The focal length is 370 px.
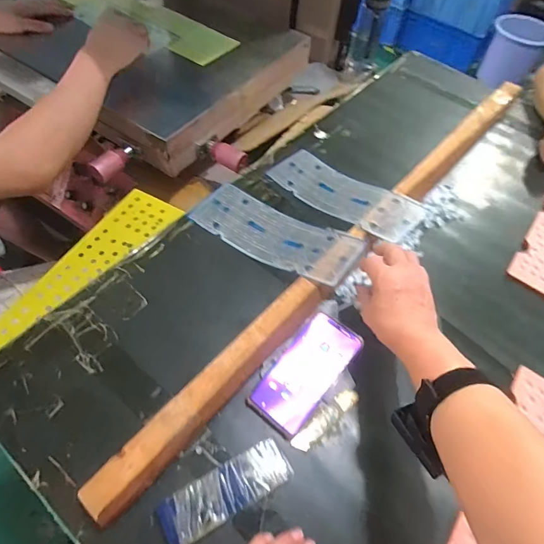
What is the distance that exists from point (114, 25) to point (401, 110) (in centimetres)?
60.8

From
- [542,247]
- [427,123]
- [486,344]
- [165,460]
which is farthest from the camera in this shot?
[427,123]

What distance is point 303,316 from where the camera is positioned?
511mm

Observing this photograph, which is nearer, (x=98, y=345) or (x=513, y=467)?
(x=513, y=467)

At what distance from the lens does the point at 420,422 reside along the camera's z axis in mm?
341

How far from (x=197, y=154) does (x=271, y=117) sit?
31.1cm

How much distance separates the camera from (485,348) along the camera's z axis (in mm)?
523

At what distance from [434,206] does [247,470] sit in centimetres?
53.4

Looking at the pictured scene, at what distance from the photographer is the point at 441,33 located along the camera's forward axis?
222.6 cm

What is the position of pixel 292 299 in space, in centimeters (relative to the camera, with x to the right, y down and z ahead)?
(2.7, 3.8, 50.3)

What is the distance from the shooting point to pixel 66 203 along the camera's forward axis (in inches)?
34.69

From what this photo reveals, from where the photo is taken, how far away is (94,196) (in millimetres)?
883

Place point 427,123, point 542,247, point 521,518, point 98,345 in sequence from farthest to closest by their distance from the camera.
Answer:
point 427,123, point 542,247, point 98,345, point 521,518

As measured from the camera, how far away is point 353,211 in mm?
615

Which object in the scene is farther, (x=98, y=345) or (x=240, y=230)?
(x=240, y=230)

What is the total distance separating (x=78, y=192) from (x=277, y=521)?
805 mm

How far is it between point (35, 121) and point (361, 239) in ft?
1.705

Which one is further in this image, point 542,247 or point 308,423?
point 542,247

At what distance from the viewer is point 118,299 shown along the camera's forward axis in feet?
1.703

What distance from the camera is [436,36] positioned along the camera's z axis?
7.399 ft

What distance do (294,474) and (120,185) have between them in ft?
2.237

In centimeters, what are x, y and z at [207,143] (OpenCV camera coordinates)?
(-12.9, -25.5, 74.2)

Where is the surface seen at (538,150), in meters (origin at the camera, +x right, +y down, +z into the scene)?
(0.547, -0.249, 0.773)
